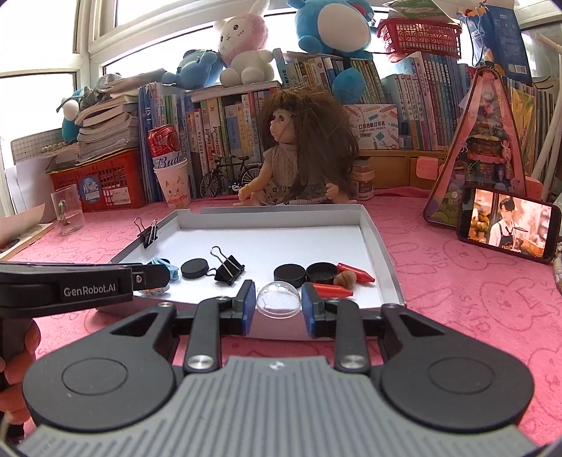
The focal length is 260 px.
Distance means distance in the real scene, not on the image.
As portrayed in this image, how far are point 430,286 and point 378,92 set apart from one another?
18.40 inches

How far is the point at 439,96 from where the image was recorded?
46.5 centimetres

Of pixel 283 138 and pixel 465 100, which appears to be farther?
pixel 283 138

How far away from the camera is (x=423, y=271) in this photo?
25.8cm

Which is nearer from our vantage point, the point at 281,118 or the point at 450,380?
the point at 450,380

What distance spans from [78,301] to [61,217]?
53.2 cm

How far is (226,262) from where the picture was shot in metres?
0.284

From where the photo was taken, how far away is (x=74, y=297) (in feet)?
0.303

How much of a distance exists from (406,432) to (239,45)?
71.3cm

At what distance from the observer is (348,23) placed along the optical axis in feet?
1.527

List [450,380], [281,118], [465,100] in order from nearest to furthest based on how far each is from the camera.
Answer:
1. [450,380]
2. [465,100]
3. [281,118]

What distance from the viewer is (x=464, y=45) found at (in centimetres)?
44.5

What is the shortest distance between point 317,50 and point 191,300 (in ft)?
1.846

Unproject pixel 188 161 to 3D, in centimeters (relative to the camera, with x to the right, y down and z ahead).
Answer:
(-21.4, -14.9, 59.4)

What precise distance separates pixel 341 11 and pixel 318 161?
39.9 centimetres

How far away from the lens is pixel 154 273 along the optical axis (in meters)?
0.176

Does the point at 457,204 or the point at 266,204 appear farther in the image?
the point at 266,204

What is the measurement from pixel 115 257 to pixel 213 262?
12.4 centimetres

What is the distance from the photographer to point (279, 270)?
27.3cm

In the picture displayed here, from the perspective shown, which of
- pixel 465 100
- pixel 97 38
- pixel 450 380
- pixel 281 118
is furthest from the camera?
pixel 97 38

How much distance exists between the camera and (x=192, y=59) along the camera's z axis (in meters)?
0.559

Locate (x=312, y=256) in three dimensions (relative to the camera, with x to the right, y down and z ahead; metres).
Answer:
(0.041, 0.039, 0.312)

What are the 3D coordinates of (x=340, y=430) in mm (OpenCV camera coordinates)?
(11, 37, 36)
